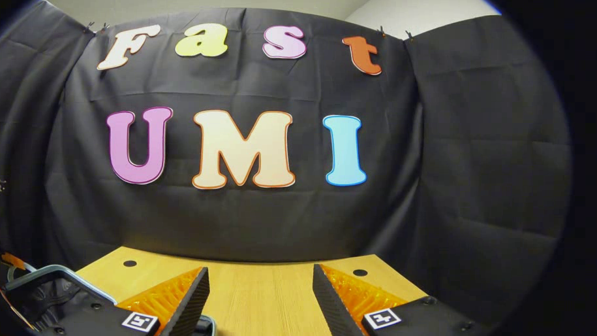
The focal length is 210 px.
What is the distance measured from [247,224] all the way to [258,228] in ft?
0.146

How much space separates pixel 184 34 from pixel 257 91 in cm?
50.8

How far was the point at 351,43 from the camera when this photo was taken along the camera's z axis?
34.83 inches

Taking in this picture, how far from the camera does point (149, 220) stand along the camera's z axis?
0.607 m

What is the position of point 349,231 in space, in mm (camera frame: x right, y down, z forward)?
(223, 299, 829)

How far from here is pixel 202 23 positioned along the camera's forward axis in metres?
0.687

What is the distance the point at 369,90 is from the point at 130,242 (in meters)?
1.292

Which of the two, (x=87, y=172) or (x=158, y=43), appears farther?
(x=158, y=43)

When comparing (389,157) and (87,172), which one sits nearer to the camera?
(87,172)

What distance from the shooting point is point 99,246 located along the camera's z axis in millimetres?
518

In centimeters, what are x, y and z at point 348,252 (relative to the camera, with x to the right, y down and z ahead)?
(23.1, 41.0, 83.5)

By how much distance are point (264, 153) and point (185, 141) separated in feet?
0.956

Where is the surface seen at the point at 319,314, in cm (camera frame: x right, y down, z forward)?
(8.0, 44.8, 43.8)

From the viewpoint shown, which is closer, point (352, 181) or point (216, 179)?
point (216, 179)

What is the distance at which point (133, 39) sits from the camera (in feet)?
1.906

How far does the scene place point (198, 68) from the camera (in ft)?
2.224

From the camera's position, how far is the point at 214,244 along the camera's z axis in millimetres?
682

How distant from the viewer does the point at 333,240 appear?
31.76 inches

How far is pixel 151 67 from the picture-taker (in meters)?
0.615

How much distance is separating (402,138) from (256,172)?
0.716m

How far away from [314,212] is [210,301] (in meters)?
0.514
